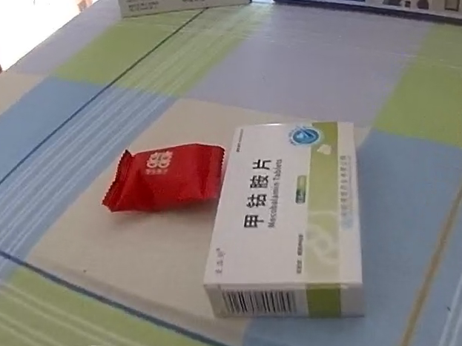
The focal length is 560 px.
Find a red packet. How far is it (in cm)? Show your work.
Position in the image: (168, 178)
Endpoints: (160, 148), (167, 208)
Size in pixels = √((167 − 160)² + (208 − 148)²) = 60 px
Physical size ≈ 3.5 cm
Distance = focal length × physical size ÷ size in pixels = 560 × 3.5 ÷ 60 = 32.7 cm
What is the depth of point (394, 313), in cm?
25.4
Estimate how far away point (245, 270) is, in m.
0.25
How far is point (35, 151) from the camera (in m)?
0.37
